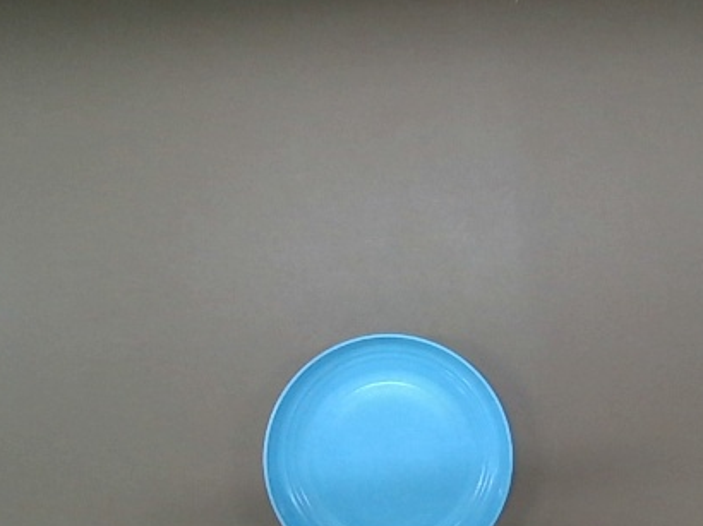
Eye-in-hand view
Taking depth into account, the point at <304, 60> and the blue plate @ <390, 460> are 34.8 centimeters apart.
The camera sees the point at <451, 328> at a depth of 55.3 centimeters.
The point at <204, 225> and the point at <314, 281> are 10.6 centimeters apart.
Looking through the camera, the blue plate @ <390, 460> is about 53.6 centimeters away.
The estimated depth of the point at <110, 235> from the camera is 59.2 centimeters.
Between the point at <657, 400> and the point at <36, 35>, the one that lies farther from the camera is the point at <36, 35>.
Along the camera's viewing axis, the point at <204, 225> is 58.5 centimeters out.
